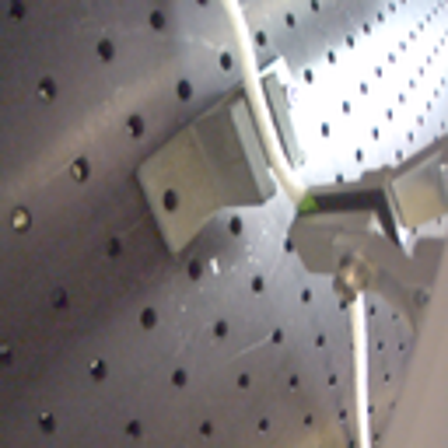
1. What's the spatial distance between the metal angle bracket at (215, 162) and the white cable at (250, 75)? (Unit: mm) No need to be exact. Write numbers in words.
thirty millimetres
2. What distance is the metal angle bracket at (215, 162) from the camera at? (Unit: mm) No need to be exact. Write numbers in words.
one hundred forty-five millimetres
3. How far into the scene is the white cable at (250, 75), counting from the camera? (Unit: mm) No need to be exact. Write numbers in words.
one hundred thirty-one millimetres
